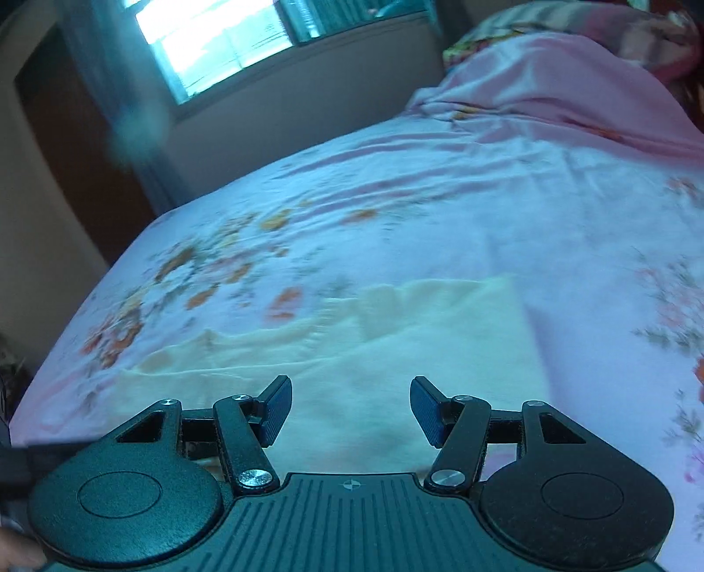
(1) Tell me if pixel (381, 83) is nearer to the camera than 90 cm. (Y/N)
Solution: N
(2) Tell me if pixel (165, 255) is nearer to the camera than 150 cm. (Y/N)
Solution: Y
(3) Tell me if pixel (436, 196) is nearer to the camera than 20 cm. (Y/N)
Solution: N
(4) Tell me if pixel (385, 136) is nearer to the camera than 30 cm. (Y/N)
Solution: N
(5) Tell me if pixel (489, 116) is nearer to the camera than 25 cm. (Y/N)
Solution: N
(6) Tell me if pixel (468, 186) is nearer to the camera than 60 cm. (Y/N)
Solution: Y
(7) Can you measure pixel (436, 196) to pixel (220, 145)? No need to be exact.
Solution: Just about 172 cm.
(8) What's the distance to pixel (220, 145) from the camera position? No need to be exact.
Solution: Its depth is about 167 cm.
